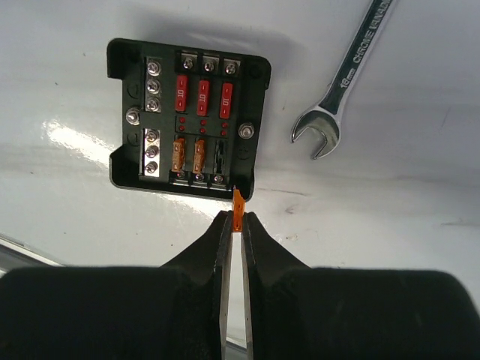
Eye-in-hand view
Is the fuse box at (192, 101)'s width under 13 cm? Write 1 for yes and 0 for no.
1
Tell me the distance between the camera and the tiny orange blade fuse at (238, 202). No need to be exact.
15 cm
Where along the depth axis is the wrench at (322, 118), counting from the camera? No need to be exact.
19 cm
